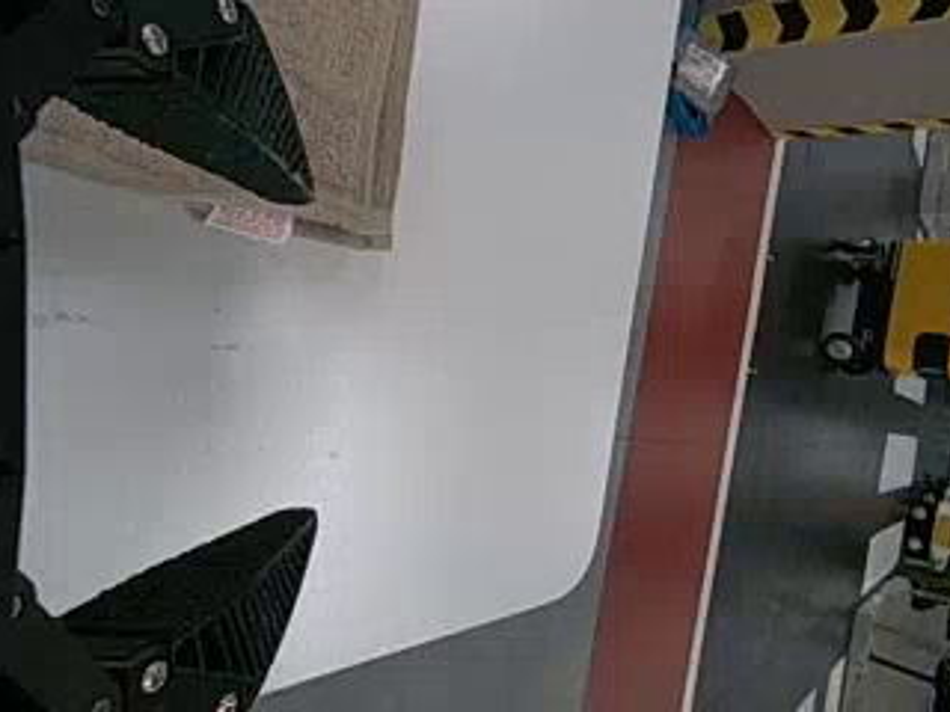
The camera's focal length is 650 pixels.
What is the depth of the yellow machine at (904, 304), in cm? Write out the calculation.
True size ≈ 74.4 cm
Edges: (899, 373), (910, 240)
Size in the image = √((910 − 899)² + (373 − 240)²) = 133 px
Depth = focal length × true size ÷ size in the image = 650 × 74.4 ÷ 133 = 363.6 cm
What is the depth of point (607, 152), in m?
0.413
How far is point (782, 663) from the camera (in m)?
3.972
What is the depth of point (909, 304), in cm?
346.4
